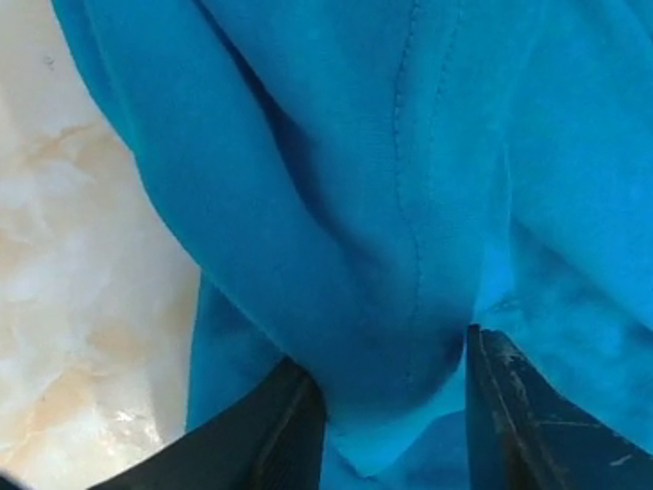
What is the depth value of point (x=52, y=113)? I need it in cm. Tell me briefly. The z-distance from the camera to point (x=52, y=113) is 15 centimetres.
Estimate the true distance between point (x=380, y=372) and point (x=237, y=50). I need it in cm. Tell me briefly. A straight line from point (x=380, y=372) to point (x=237, y=50) would be 6 centimetres long.
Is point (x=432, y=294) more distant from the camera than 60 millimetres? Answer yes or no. Yes
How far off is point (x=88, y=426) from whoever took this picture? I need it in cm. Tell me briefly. The depth of point (x=88, y=426) is 17 centimetres.
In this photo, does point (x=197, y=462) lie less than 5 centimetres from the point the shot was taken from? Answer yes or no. No
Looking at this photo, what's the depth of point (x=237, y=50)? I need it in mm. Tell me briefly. Point (x=237, y=50) is at a depth of 119 millimetres.
